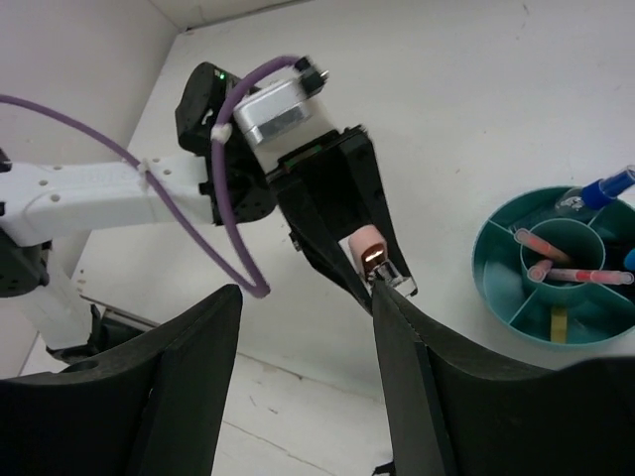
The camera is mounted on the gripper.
Is pixel 418,390 further away from the camera than pixel 495,127? Yes or no?

No

State how much farther from the camera pixel 418,263 is than pixel 607,292. Use centimeters. Number only.

18.1

From the camera, how far is pixel 296,133, in centimeters? Number only.

25.9

please estimate depth for pixel 414,338
Use centimeters. Number only.

9.0

